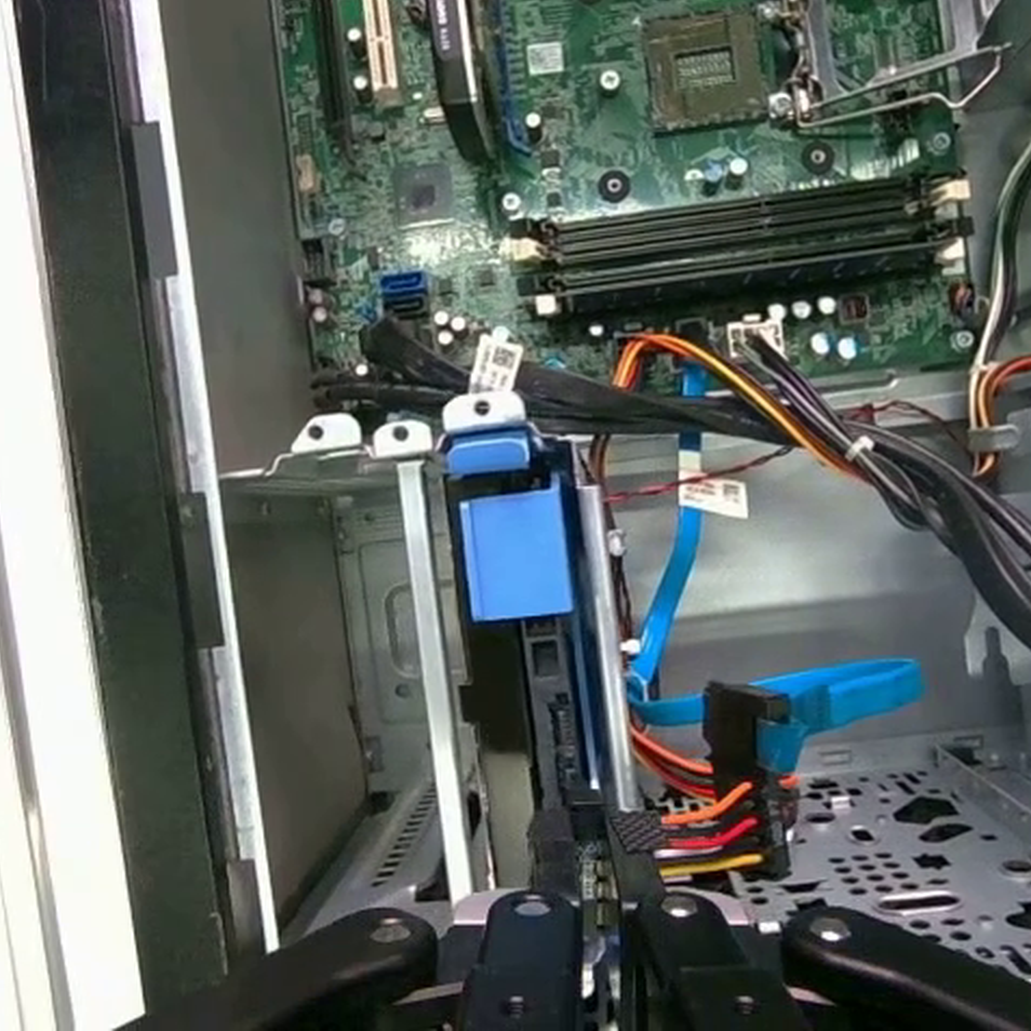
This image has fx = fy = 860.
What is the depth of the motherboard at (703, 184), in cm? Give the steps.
True span ≈ 24.0 cm
Endpoints: (295, 184), (965, 184)
Span in the image = 965 − 295 = 670 px
Depth = focal length × true span / span in the image = 860 × 24.0 / 670 = 30.8 cm
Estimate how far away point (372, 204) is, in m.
0.32
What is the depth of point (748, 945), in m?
0.11
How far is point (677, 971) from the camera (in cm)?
9.6
